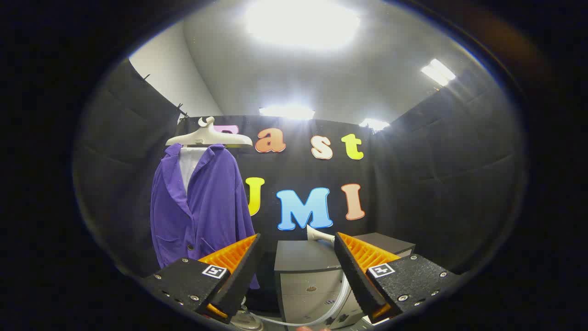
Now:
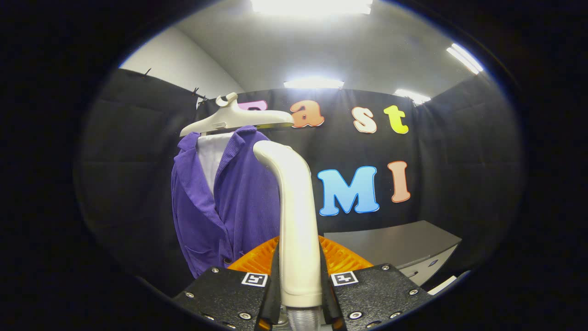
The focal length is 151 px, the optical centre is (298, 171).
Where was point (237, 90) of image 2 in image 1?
[216, 112]
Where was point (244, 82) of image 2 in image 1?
[223, 106]
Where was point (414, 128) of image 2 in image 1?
[370, 154]
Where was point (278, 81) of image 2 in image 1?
[252, 107]
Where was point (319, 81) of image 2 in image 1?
[292, 111]
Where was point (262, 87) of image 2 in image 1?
[237, 112]
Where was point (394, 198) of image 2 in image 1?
[348, 216]
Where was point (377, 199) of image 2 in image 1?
[331, 216]
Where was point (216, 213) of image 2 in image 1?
[187, 205]
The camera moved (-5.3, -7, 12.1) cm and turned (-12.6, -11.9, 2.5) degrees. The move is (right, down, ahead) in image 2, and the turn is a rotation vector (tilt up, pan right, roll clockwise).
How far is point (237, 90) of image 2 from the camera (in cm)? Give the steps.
In image 1: (216, 112)
Lens distortion: too large to triangulate
Depth ≈ 296.2 cm
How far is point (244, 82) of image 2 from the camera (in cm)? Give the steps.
In image 1: (223, 106)
Lens distortion: too large to triangulate
Depth ≈ 292.6 cm
